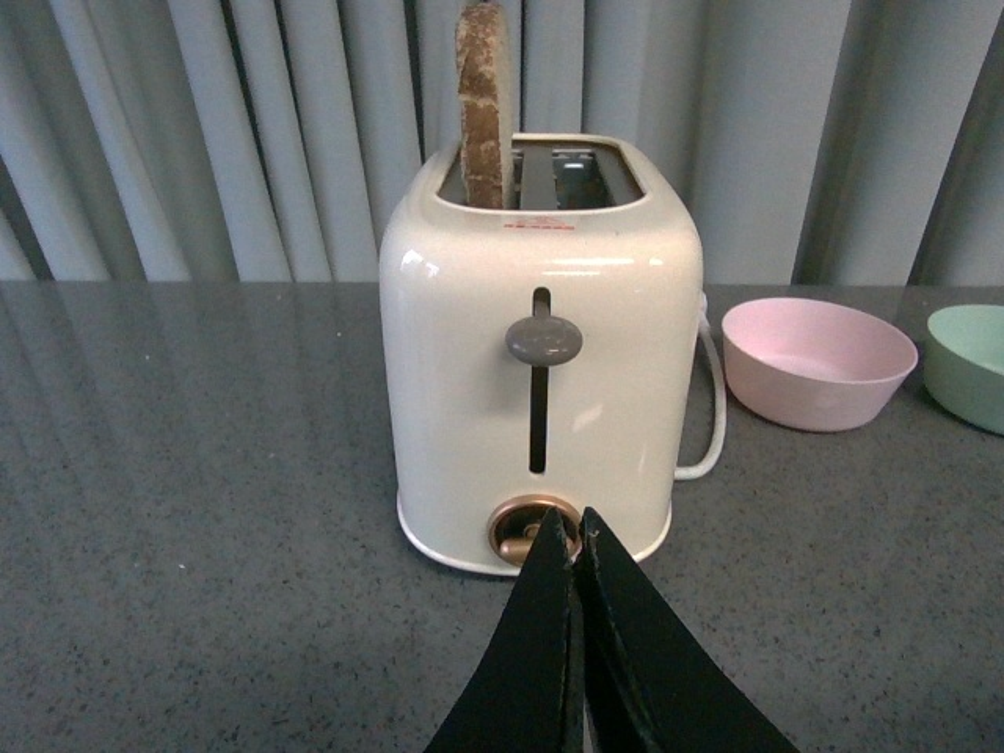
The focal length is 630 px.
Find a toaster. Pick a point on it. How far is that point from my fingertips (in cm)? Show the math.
Where the fingertips would meet: pixel (556, 517), depth ≈ 10.2 cm
Toaster: pixel (542, 317), depth ≈ 19.7 cm
Forward = object depth − fingertip depth = 19.7 − 10.2 = 9.5 cm
Right of the fingertips ≈ 0.4 cm
Down from the fingertips ≈ -4.3 cm
Total distance = √(forward² + right² + down²) = √(9.5² + 0.4² + (-4.3)²) = 10.4 cm
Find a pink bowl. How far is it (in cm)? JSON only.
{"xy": [786, 375], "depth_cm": 36.2}
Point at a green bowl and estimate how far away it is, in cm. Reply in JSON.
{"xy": [963, 360], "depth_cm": 37.4}
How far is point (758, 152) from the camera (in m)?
0.522
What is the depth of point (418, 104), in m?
0.525
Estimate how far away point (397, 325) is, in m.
0.228
